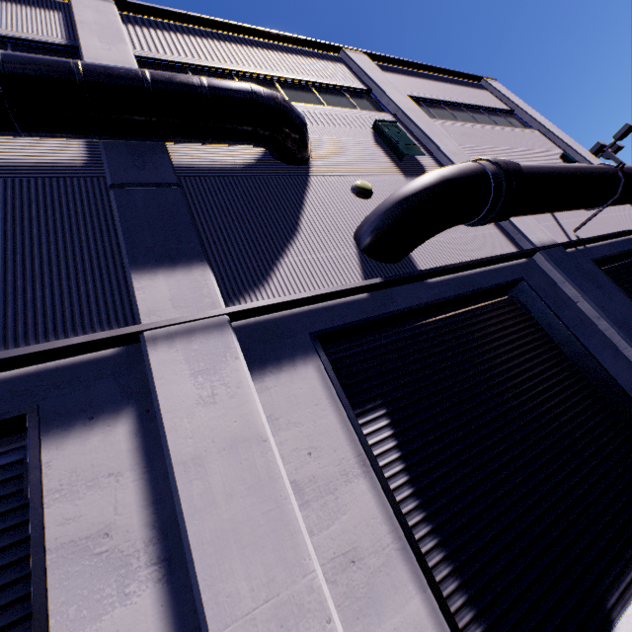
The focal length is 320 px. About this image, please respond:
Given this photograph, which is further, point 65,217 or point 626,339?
point 626,339

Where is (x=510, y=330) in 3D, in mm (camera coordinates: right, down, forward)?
(3711, 274, 6043)

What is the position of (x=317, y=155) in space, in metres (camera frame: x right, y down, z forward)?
(0.03, -3.59, 7.08)

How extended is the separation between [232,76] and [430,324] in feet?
27.0

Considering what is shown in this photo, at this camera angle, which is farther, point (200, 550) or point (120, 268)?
point (120, 268)

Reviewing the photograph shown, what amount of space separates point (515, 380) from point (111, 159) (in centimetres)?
744

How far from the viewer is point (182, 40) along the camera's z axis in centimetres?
841

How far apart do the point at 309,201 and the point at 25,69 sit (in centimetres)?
422

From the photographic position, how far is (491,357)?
5492 mm

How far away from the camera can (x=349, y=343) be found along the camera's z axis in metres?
4.93

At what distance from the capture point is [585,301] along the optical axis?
6.54 metres

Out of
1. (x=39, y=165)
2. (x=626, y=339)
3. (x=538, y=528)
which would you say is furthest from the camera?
(x=626, y=339)

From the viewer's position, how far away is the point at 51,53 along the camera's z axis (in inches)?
260

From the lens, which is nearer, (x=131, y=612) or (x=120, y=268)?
(x=131, y=612)

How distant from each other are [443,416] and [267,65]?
10284 mm

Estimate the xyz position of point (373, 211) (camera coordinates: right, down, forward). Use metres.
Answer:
(1.02, -1.84, 5.57)

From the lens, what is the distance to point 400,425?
430 cm

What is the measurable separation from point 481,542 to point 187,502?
341cm

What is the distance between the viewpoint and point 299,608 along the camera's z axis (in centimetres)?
258

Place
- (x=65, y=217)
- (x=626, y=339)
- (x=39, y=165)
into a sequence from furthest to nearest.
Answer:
(x=626, y=339) → (x=39, y=165) → (x=65, y=217)

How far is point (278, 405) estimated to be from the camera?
145 inches

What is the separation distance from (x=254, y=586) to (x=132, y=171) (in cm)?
548

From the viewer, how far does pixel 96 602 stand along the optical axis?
7.97 ft
